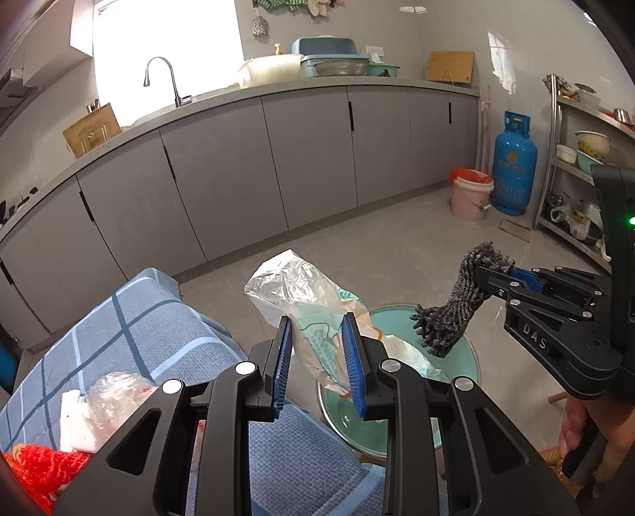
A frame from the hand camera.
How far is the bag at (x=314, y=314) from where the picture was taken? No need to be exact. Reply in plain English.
The bag at (x=314, y=314) has a depth from the camera of 0.13 m.
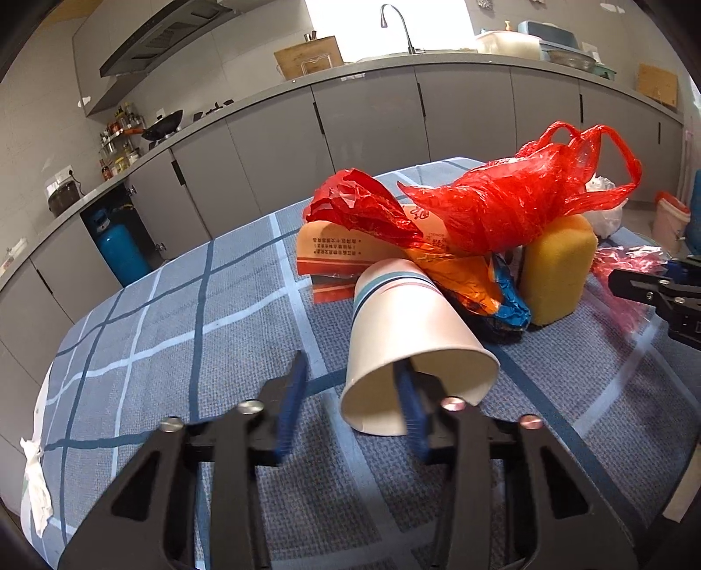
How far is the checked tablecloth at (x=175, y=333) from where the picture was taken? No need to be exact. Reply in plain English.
The checked tablecloth at (x=175, y=333) has a depth from the camera of 0.24 m.
